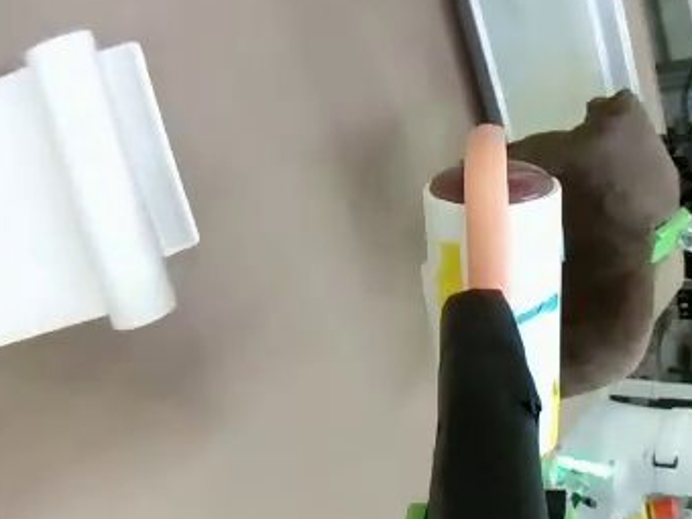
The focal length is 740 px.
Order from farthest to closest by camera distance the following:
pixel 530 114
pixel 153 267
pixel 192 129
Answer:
pixel 530 114 > pixel 192 129 > pixel 153 267

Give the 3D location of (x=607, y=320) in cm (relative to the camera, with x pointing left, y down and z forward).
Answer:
(-15.8, 3.6, 42.5)

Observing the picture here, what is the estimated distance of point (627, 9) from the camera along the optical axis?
80.7 centimetres

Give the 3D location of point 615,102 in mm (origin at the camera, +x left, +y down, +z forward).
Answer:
(-149, -89, 387)

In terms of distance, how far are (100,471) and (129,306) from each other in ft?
0.41

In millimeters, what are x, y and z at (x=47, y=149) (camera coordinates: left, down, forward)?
(114, -42, 264)

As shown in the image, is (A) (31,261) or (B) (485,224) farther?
(A) (31,261)

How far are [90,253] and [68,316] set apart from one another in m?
0.04

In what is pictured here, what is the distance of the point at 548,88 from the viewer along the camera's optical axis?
0.67 meters

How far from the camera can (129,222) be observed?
25.9 cm

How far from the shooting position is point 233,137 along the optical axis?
0.41m

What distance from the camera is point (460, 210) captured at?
21.7 cm

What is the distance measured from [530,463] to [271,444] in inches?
12.56

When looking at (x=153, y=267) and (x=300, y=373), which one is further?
(x=300, y=373)

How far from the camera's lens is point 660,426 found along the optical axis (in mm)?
858

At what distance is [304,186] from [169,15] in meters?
0.13

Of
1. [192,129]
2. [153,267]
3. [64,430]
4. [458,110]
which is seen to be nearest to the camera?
[153,267]

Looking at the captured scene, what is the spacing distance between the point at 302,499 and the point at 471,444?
1.105ft

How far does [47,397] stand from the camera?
326 mm

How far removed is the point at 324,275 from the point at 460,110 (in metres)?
0.20

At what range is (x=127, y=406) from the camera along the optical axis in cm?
35.6

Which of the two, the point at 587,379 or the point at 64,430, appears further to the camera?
the point at 587,379

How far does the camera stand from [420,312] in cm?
52.6
